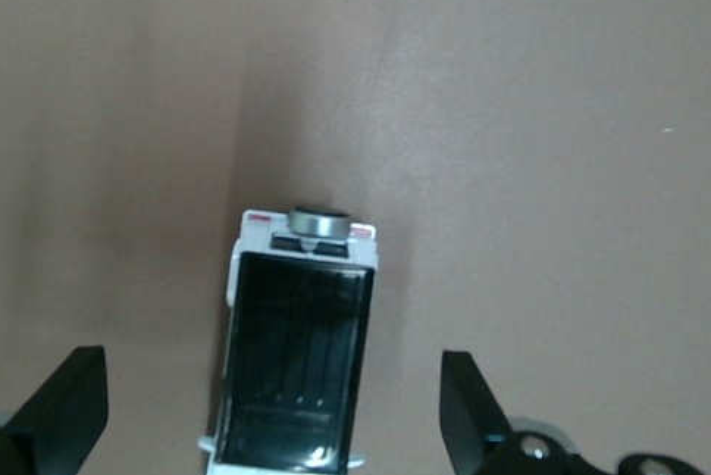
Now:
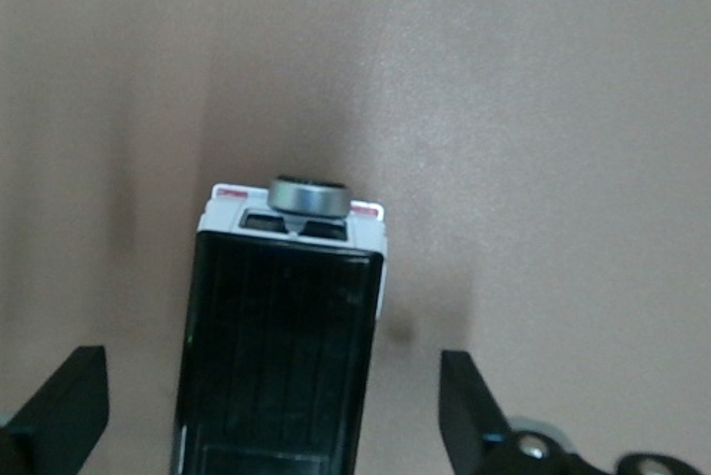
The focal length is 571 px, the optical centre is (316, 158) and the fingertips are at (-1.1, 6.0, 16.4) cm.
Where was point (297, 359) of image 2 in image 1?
[312, 345]
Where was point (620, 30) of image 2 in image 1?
[562, 85]
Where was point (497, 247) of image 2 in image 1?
[464, 257]
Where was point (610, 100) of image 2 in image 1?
[554, 141]
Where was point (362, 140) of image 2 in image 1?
[358, 173]
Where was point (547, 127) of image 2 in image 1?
[504, 162]
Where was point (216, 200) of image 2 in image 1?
[248, 225]
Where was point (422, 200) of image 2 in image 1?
[405, 220]
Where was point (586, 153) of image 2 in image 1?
[535, 183]
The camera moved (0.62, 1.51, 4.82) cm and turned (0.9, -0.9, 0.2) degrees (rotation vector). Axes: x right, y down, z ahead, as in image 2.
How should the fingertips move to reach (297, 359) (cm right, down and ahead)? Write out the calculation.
Match in image 1: (312, 345)
Lens distortion: small
Without the rotation = (312, 345) rotated by (-0.9, 0.9, -0.2) degrees = (322, 355)
Parallax in x = 322 − 297 = 25 px
Pixels from centre = 322 − 316 = 6 px
Depth = (focal length × move right − pixels from centre × move ahead) / parallax = (571 × 0.62 − 6 × 4.82) / 25 = (354.02 − 28.92) / 25 = 325.1 / 25 = 13.0 cm
Right of the camera = (x − centre x) × depth / focal length = (297 − 316) × 13.0 / 571 = -0.4 cm
Down from the camera = (y − centre y) × depth / focal length = (359 − 158) × 13.0 / 571 = 4.6 cm
Offset = (right, down, depth) − fingertips = (-0.4, 4.6, 13.0) − (-1.1, 6.0, 16.4) = (0.7, -1.4, -3.4) cm
Between the fingers? maybe
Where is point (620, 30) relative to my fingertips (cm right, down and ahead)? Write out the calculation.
Match in image 1: (562, 85)
Lens distortion: small
Without the rotation = (562, 85) rotated by (-0.9, 0.9, -0.2) degrees = (572, 93)
Parallax in y = 93 − 30 = 63 px
Pixels from centre = 93 − 158 = -65 px
Depth = (focal length × move down − pixels from centre × move ahead) / parallax = (571 × 1.51 − (-65) × 4.82) / 63 = (862.21 − (-313.3)) / 63 = 1175.51 / 63 = 18.7 cm
Right of the camera = (x − centre x) × depth / focal length = (620 − 316) × 18.7 / 571 = 10.0 cm
Down from the camera = (y − centre y) × depth / focal length = (30 − 158) × 18.7 / 571 = -4.2 cm
Offset = (right, down, depth) − fingertips = (10.0, -4.2, 18.7) − (-1.1, 6.0, 16.4) = (11.1, -10.2, 2.3) cm
Between the fingers? no
